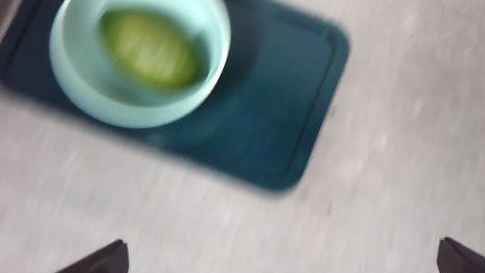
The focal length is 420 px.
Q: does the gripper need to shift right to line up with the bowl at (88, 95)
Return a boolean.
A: false
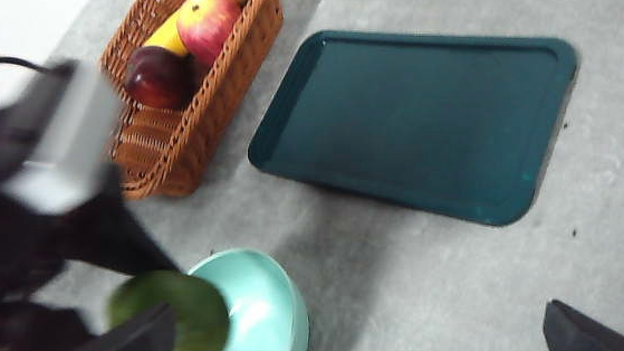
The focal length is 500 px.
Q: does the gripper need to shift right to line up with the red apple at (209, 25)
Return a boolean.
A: false
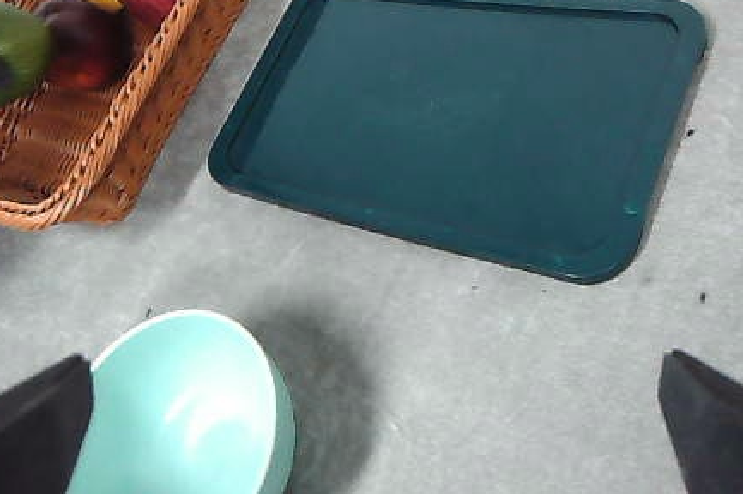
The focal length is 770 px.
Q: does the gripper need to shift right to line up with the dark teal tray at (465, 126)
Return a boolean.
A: true
